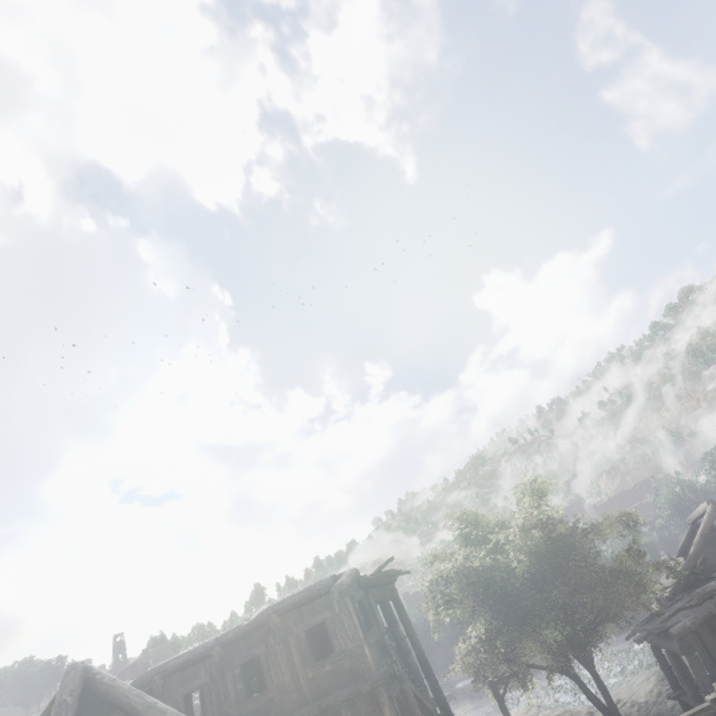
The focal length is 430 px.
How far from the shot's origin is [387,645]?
14.5 metres

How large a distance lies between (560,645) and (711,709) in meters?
12.2

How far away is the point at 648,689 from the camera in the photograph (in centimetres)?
2563

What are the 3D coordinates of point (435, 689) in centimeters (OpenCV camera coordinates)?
(319, 1354, 1738)

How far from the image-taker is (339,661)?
505 inches

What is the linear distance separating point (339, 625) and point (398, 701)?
10.1 ft

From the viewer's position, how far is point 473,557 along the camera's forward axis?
24.4 metres

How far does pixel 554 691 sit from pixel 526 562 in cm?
3343

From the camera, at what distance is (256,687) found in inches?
838

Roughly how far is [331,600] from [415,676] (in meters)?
5.49

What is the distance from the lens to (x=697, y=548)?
21193mm

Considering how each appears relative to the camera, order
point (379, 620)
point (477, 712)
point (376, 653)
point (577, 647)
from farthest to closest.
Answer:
point (477, 712) > point (577, 647) > point (379, 620) > point (376, 653)

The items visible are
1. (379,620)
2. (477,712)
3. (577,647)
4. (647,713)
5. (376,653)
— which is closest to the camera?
(376,653)

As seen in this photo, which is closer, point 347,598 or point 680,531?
point 347,598

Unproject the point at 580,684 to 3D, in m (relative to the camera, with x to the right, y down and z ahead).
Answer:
(11.83, 17.40, 22.53)

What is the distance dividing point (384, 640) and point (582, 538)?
15.2 m

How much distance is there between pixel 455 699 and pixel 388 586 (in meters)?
43.2

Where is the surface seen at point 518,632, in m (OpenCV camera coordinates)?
(8.07, 13.79, 21.29)

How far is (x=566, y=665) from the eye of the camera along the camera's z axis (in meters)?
22.9

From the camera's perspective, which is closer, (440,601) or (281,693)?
(281,693)

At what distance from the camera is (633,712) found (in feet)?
81.1

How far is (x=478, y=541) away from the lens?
26.3 metres

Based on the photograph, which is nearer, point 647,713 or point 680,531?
point 647,713
